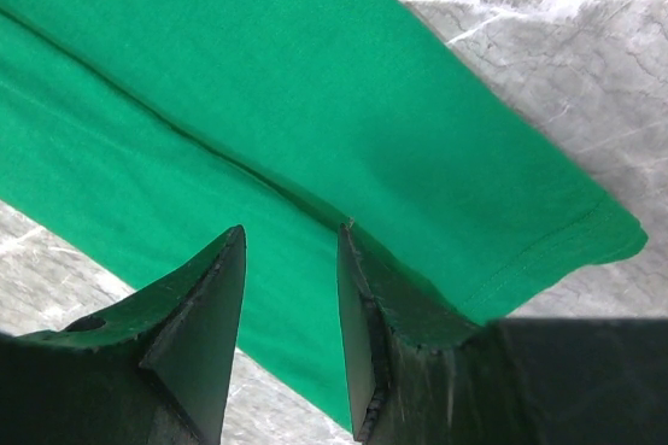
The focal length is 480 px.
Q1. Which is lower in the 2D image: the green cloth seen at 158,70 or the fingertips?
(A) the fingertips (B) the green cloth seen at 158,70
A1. A

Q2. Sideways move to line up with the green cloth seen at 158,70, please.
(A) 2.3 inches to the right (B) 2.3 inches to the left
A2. B

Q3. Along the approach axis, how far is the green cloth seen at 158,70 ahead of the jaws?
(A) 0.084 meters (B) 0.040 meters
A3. A

